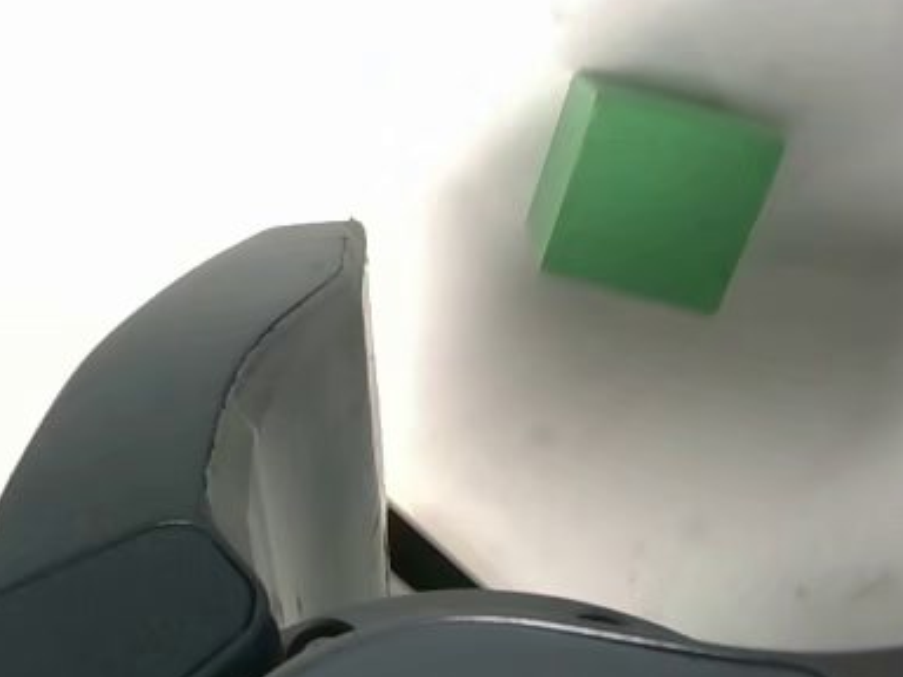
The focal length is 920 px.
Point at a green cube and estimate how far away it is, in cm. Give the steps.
Pixel: (657, 193)
Opposite edges: (623, 291), (682, 96)
Span in the image = √((682 - 623)² + (291 - 96)²) = 204 px
Actual span ≈ 4.3 cm
Distance from the camera = focal length × actual span / span in the image = 920 × 4.3 / 204 = 19.4 cm
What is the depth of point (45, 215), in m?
0.249
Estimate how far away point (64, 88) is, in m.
0.236
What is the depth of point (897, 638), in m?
0.268
